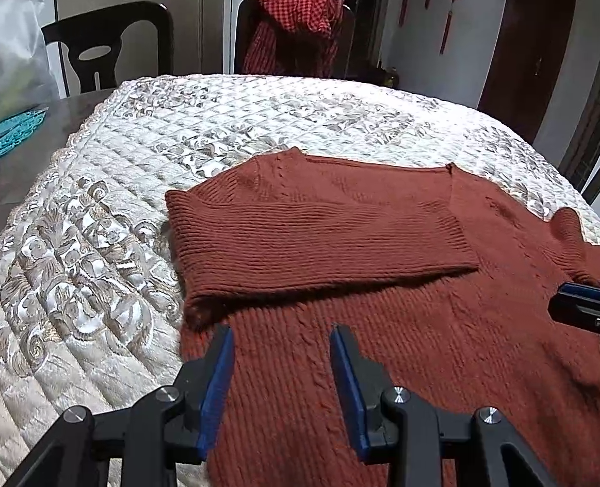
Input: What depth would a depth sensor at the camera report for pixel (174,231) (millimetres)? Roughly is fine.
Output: 209
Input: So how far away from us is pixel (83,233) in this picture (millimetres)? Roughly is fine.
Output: 217
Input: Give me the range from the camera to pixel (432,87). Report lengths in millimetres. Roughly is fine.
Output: 2419
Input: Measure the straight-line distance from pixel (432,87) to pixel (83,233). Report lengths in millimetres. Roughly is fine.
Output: 2941
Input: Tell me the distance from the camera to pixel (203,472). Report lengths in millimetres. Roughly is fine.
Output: 118
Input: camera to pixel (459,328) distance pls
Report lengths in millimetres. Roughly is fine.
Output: 188
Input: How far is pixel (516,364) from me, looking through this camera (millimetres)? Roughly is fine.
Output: 169
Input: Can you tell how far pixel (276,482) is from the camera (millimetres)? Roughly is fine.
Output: 114
